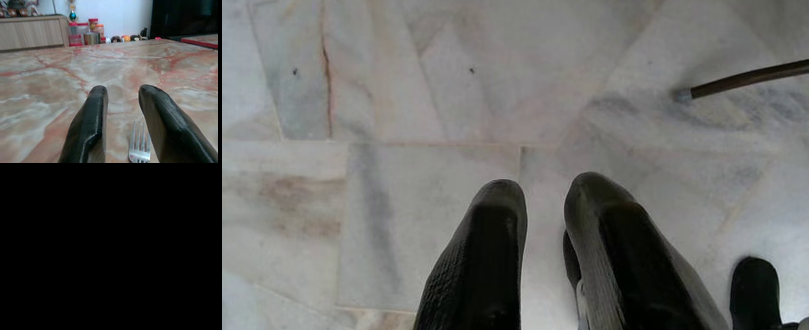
* **the silver fork at (139, 155) range from camera:** 147 mm
* **dist point (118, 60) to the silver fork at (139, 155):** 351 mm
* **farthest of point (78, 14) and point (49, 137):** point (78, 14)
